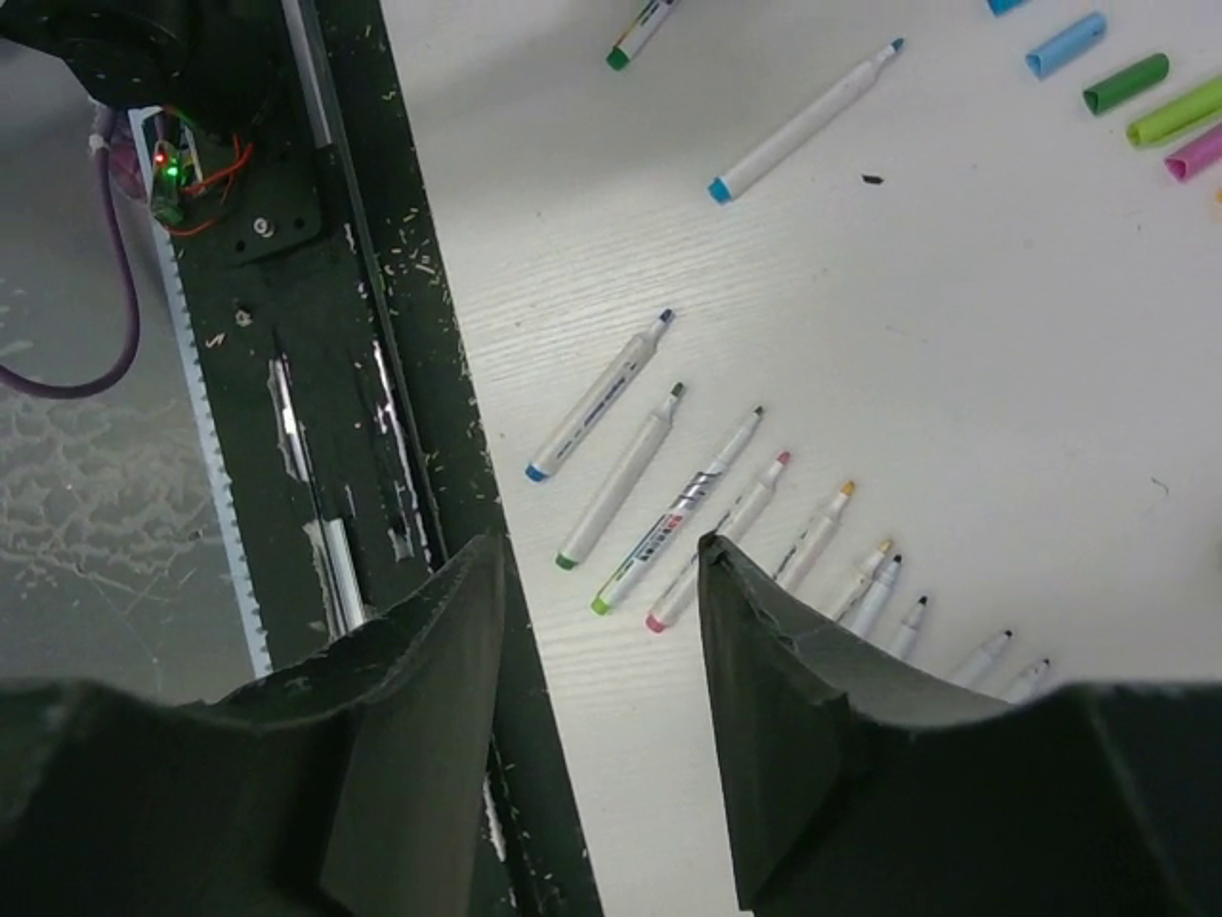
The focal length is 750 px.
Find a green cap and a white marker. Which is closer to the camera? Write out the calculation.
Green cap: at (1138, 77), depth ≈ 32.4 cm
White marker: at (638, 352), depth ≈ 37.3 cm
Comparison: 32.4 < 37.3
Closer to the camera: green cap
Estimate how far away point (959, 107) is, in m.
0.346
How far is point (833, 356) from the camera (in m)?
0.361
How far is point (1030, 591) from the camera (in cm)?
34.2
